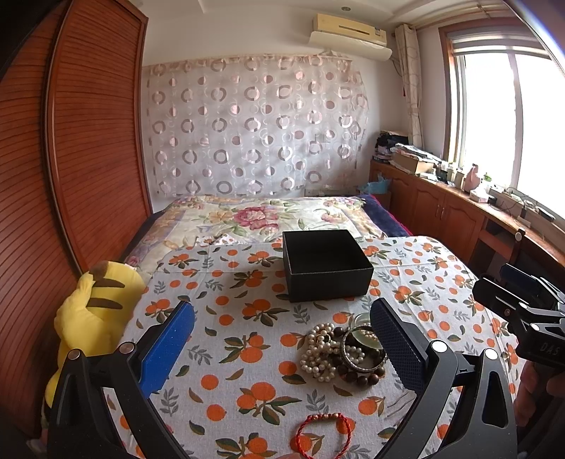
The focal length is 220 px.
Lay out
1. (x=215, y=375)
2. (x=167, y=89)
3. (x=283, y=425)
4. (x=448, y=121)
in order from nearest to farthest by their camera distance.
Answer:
(x=283, y=425), (x=215, y=375), (x=448, y=121), (x=167, y=89)

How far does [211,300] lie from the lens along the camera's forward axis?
0.322 meters

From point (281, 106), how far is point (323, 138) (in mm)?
538

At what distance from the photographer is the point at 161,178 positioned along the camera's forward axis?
1.969 m

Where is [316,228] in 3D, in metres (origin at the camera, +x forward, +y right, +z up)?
(1.142, 0.182, 0.061)

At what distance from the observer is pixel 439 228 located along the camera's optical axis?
133.3 centimetres

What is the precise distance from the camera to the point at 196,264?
402 millimetres

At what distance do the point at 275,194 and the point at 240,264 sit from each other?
1933 millimetres

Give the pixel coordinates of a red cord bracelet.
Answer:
(323, 436)

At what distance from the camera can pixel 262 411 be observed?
175 mm

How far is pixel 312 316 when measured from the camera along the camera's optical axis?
29.6cm

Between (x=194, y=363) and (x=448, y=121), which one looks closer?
(x=194, y=363)

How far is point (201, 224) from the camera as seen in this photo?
1146 millimetres

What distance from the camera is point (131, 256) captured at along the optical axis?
77.3 centimetres

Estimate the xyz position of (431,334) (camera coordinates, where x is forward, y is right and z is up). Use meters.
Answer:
(0.245, 0.222, -0.140)

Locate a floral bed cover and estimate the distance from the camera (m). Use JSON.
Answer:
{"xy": [265, 219], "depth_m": 1.232}

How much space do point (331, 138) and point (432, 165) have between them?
1049 millimetres

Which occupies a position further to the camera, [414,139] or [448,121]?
[414,139]

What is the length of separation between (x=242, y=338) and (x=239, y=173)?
2.038 metres

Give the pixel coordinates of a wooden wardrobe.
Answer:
(80,141)

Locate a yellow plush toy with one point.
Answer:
(91, 311)

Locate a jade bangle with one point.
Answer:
(363, 333)
